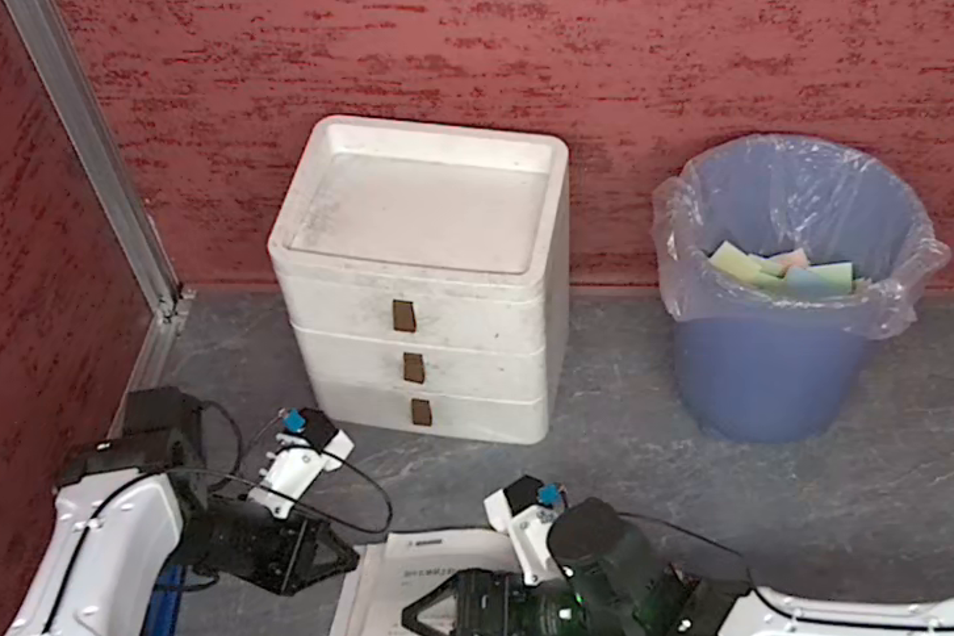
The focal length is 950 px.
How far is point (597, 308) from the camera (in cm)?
121.9
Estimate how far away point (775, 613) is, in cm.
61.8
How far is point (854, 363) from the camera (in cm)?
97.0
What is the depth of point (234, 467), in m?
0.758
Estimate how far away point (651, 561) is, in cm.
67.5
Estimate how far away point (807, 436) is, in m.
1.085
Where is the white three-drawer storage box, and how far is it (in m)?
(426, 289), 0.907 m
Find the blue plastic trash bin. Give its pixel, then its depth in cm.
(782, 302), 84.6 cm
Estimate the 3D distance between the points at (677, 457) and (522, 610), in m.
0.377
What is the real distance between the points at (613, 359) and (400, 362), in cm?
28.5
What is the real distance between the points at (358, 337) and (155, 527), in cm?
40.7
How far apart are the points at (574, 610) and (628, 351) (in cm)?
50.6
